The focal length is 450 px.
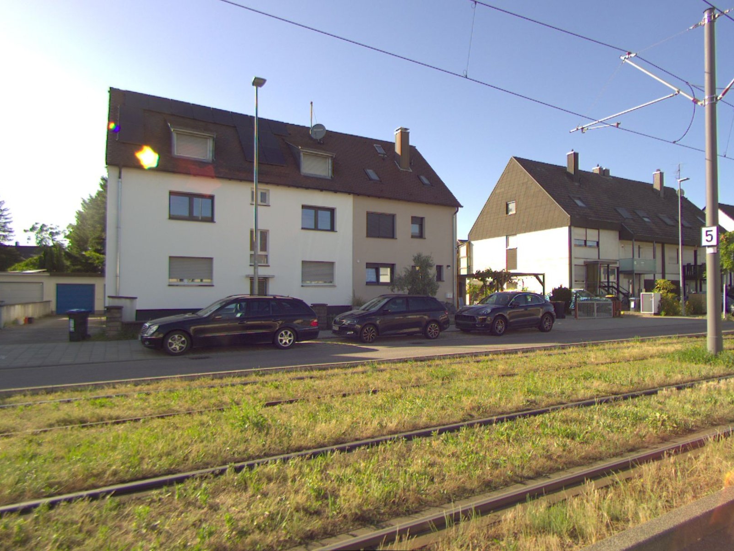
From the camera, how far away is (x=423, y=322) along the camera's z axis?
602 inches

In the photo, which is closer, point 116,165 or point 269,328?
point 269,328

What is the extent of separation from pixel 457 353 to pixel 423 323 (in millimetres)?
5015

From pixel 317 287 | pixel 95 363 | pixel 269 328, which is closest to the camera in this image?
pixel 95 363

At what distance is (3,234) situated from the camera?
240 ft

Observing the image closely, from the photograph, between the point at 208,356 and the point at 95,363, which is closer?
the point at 95,363

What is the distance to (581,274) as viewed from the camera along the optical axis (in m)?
34.2

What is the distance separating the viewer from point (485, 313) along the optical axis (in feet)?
54.4

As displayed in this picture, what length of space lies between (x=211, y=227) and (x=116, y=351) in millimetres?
10691

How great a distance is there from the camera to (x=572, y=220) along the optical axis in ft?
110

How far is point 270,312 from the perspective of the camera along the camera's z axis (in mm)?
12770

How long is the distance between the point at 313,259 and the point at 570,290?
1676 cm

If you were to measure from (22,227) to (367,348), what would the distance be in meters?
73.5

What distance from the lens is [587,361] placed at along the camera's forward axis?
28.3 ft

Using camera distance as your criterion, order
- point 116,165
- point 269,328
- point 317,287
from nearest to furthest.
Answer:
point 269,328, point 116,165, point 317,287

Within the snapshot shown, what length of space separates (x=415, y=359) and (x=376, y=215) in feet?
56.6

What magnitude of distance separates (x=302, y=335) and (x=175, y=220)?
1079 centimetres

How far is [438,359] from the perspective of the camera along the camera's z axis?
28.9ft

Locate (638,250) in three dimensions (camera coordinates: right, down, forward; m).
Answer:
(22.80, -1.96, 37.46)

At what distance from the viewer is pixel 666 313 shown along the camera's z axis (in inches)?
1062

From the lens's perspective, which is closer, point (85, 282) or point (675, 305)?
point (675, 305)

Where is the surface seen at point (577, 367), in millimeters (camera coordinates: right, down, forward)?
(3776, 1585, 8017)

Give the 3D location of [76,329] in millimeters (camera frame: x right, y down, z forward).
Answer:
(-8710, 1563, 13747)
